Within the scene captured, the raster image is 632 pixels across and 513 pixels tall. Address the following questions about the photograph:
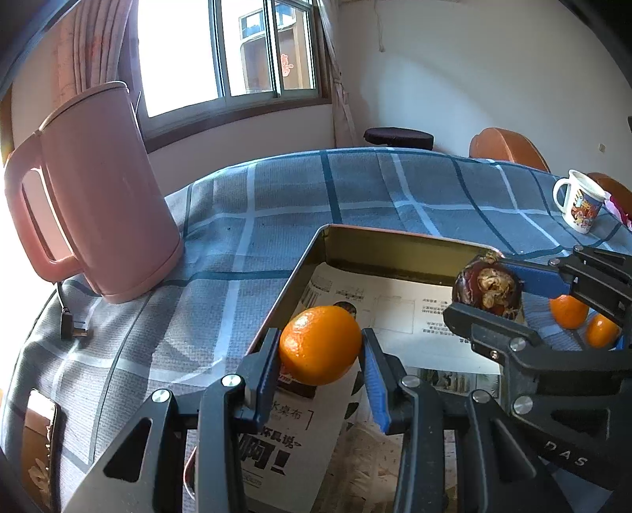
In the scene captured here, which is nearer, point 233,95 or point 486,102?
point 233,95

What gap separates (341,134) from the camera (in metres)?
2.13

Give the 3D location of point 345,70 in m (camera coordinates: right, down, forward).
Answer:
(0.285, -2.098, 1.868)

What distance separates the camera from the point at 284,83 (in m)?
1.48

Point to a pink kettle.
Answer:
(98, 197)

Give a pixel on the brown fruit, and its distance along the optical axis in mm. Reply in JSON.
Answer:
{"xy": [488, 287], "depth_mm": 100}

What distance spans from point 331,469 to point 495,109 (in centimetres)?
270.2

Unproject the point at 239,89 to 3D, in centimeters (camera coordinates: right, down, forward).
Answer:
(-48.9, -113.3, 113.6)

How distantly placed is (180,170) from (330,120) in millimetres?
1656

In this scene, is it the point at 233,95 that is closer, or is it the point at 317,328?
the point at 317,328

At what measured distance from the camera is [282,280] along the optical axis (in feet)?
0.69

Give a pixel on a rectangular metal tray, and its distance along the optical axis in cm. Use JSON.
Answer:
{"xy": [304, 257], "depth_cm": 16.2}

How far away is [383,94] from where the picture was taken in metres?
1.91

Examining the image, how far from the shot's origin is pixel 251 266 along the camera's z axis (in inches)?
8.94

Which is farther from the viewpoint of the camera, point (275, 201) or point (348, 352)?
point (275, 201)

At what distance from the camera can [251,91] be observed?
122.8cm

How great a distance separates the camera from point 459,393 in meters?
0.12

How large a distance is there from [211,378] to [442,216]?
0.976ft

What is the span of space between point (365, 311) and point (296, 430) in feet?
0.33

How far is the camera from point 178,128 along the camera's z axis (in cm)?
81.4

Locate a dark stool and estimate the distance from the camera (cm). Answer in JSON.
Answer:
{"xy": [397, 138], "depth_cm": 169.9}

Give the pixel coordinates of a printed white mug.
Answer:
[578,205]
